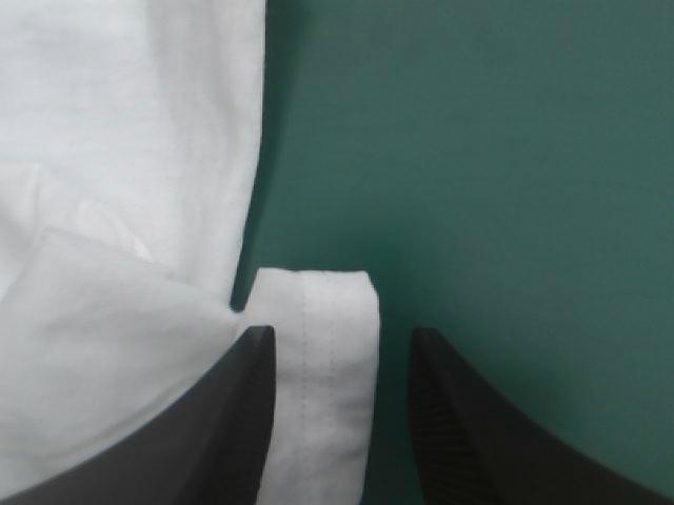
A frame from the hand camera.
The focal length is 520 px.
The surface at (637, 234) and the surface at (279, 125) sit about 0.106 m from each other.
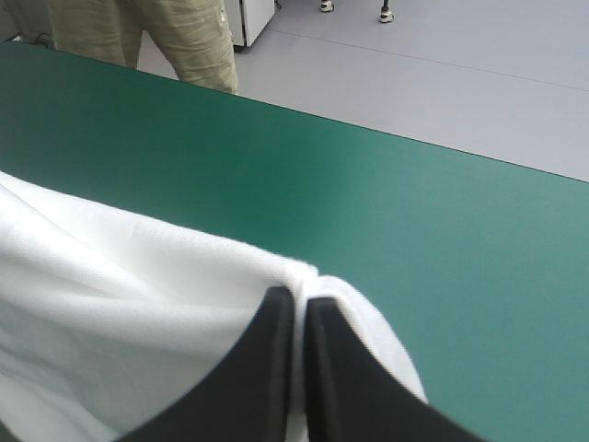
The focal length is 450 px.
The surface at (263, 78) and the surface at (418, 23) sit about 1.048 m from each other.
